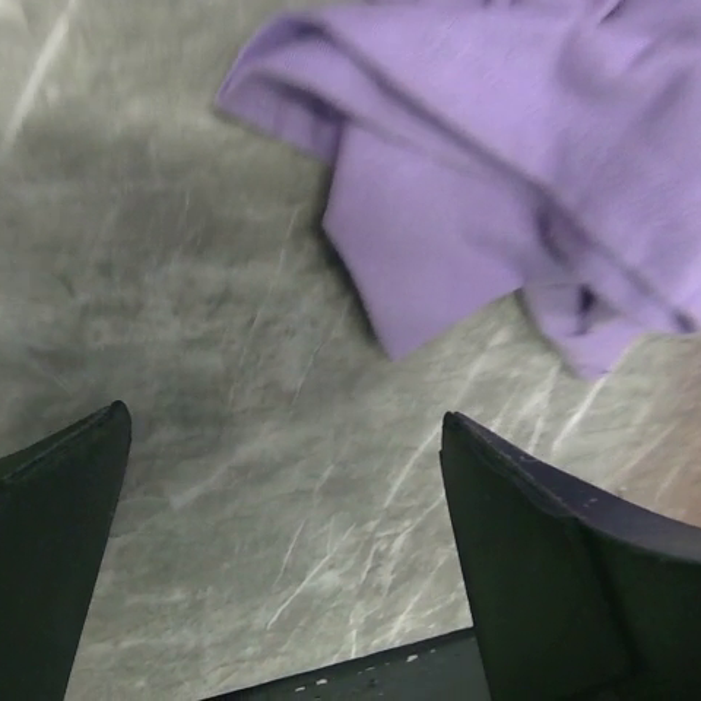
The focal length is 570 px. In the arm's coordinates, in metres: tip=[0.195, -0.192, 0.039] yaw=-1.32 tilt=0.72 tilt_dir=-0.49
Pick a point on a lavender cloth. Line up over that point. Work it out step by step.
Lavender cloth: at (565, 152)
Where the gripper would land: (235, 378)
Gap right in the picture ≈ 0.076 m
Gap up in the picture ≈ 0.066 m
Picture right, in the arm's axes = (cos(yaw), sin(yaw)) = (cos(-1.32), sin(-1.32)) = (0.248, -0.969)
Picture up, in the arm's axes = (-sin(yaw), cos(yaw)) = (0.969, 0.248)
Move = gap right × picture right + gap up × picture up = 0.076 × (0.248, -0.969) + 0.066 × (0.969, 0.248) = (0.083, -0.057) m
New position = tip + move = (0.195, -0.192) + (0.083, -0.057) = (0.278, -0.249) m
Length of the move = √(0.083² + (-0.057)²) = 0.101 m
Lined up before the move (within 0.02 m)? 0.101 ≥ 0.02, so no
